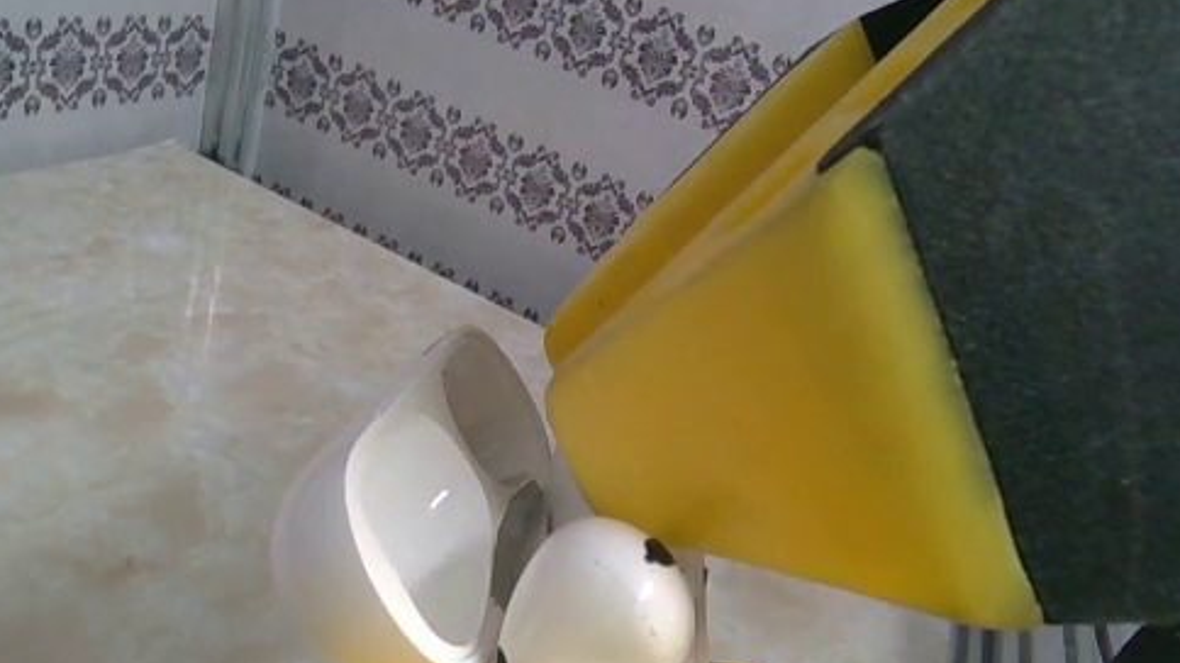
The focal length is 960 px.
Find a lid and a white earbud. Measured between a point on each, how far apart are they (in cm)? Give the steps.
Lid: at (391, 515), depth ≈ 7.8 cm
White earbud: at (598, 620), depth ≈ 7.7 cm
Gap across the image ≈ 1.9 cm
Depth gap = 7.8 - 7.7 = 0.1 cm
Straight-line distance = √(gap across the image² + depth gap²) = √(1.9² + 0.1²) = 1.9 cm
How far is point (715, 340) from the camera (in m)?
0.070
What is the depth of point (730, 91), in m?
0.698
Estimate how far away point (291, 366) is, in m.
0.586
